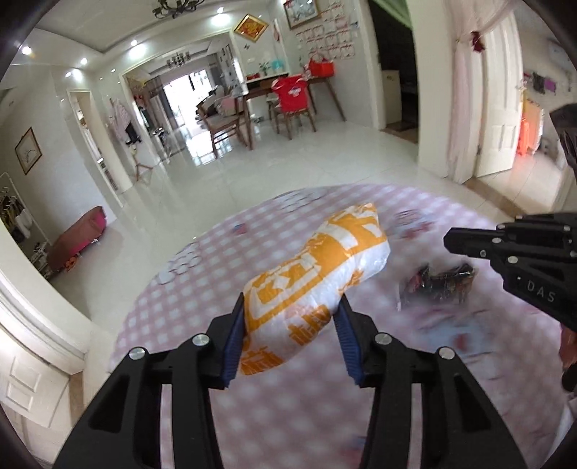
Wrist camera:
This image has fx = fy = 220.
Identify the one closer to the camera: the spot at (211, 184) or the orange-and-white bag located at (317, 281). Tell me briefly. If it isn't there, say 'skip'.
That's the orange-and-white bag located at (317, 281).

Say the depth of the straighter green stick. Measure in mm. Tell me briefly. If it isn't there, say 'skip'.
skip

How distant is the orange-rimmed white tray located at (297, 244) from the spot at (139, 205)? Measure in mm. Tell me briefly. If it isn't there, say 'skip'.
skip

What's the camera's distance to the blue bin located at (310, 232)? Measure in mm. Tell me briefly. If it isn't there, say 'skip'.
skip

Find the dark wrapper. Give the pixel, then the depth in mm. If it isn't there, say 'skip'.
(442, 285), 177 millimeters

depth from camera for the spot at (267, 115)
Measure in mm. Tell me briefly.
Roughly 3512 millimeters from the viewpoint.

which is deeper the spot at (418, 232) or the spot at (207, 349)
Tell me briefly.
My answer is the spot at (418, 232).

